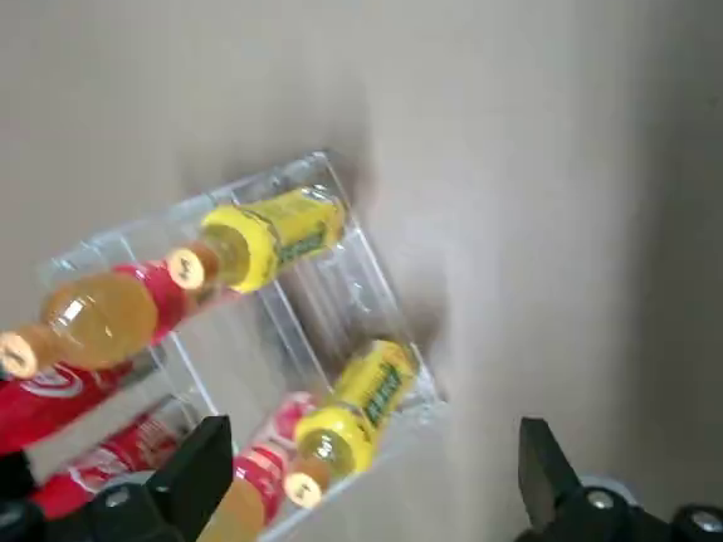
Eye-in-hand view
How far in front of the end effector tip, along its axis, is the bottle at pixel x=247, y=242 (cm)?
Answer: Approximately 21.5cm.
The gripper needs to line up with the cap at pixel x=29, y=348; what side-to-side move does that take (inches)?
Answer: Should be 8.5in left.
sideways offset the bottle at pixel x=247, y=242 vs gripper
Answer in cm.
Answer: Approximately 11.4cm left.
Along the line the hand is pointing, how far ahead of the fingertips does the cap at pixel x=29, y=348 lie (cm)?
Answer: I'd say 12.6cm.
